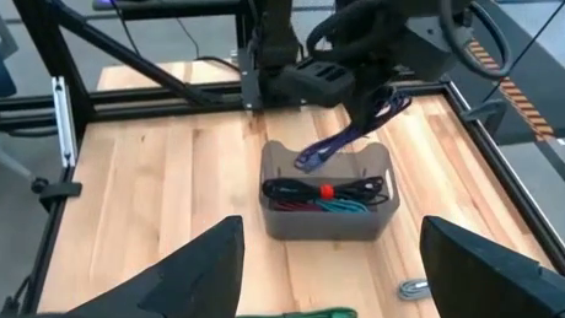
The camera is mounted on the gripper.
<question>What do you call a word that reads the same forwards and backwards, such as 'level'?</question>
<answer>It is called a palindrome.</answer>
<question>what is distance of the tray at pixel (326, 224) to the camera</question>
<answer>56.8 cm.</answer>
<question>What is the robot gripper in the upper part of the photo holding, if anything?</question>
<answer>A bundled purple-blue cable</answer>
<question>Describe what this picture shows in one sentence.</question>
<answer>A dark robot arm works above a light wooden tabletop, over a grey container of bundled cables, with more cables lying on the table and a black frame around it.</answer>
